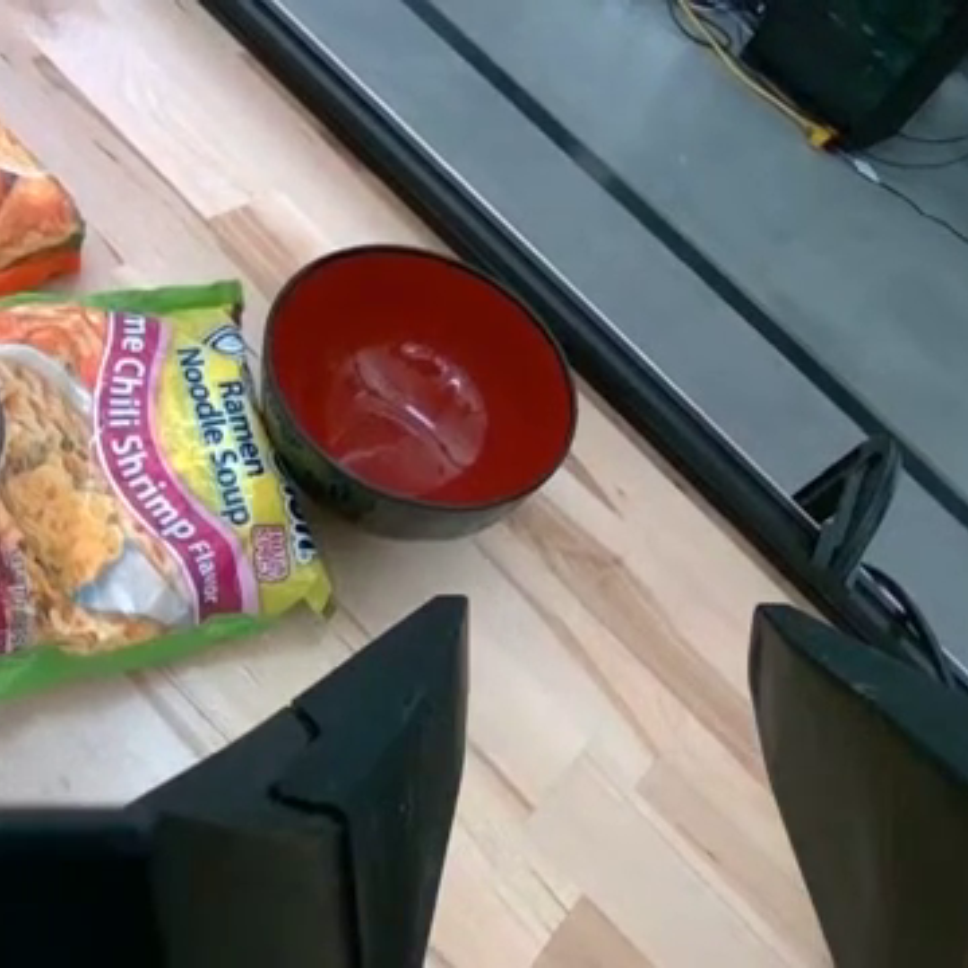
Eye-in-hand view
**How wide is the red bowl at (418, 393) from the gripper's point of view?
[A] 0.176 metres [B] 0.268 metres [C] 0.116 metres**
[C]

**checking depth order, the ramen packet at (116, 471) or the red bowl at (418, 393) nearer the camera?
[A] the red bowl [B] the ramen packet**
[B]

**What distance separates the red bowl at (418, 393) from the ramen packet at (116, 471)?
[A] 0.065 metres [B] 0.038 metres [C] 0.112 metres**
[C]

